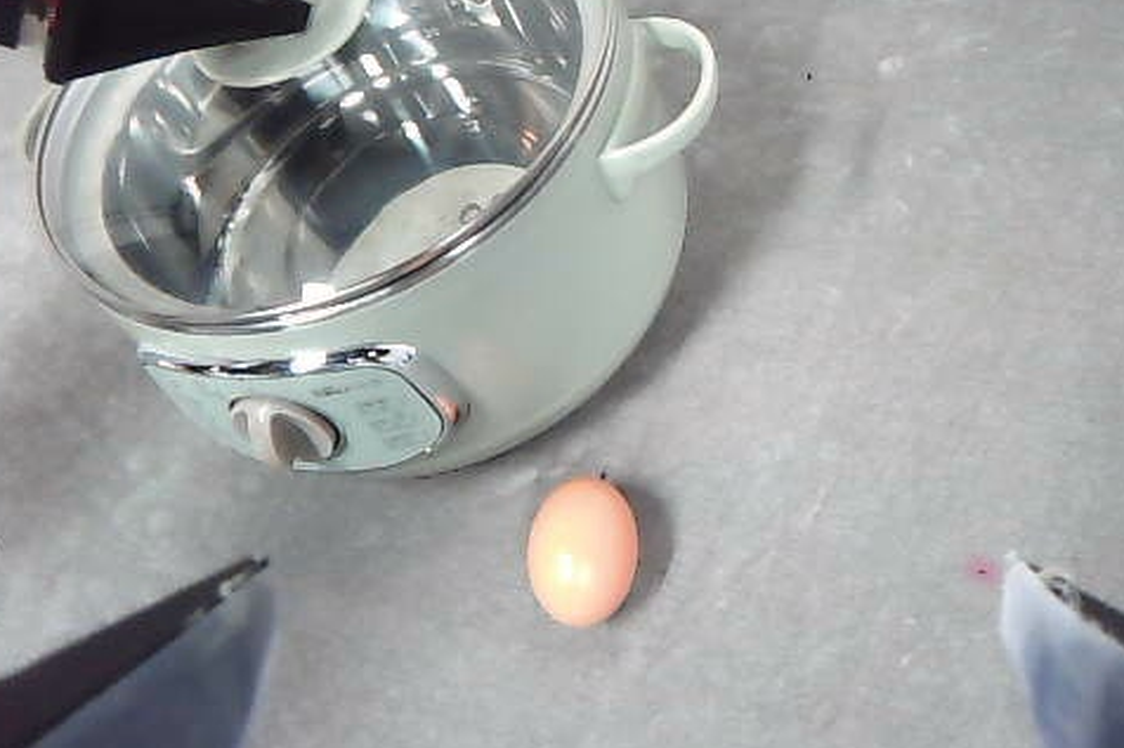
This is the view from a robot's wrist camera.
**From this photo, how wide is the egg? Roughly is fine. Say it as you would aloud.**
Four centimetres

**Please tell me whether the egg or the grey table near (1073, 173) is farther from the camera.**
The grey table

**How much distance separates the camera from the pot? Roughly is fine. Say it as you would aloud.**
Forty centimetres

